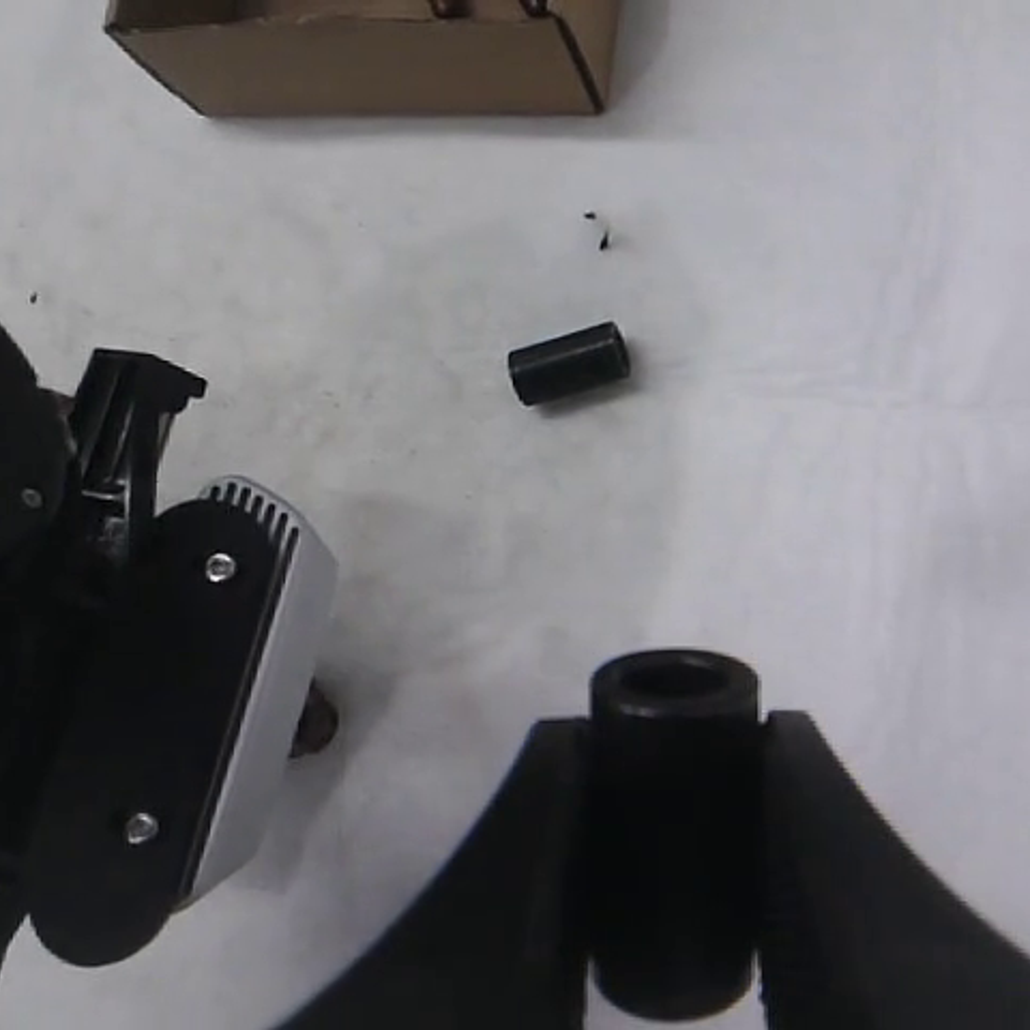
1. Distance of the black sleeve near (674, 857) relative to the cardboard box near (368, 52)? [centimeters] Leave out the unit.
29.2
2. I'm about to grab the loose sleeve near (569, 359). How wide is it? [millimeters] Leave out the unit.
19
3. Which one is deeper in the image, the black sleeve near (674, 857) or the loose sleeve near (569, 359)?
loose sleeve
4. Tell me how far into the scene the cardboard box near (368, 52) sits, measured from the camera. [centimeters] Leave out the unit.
32.4
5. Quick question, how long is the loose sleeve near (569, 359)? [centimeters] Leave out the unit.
3.6
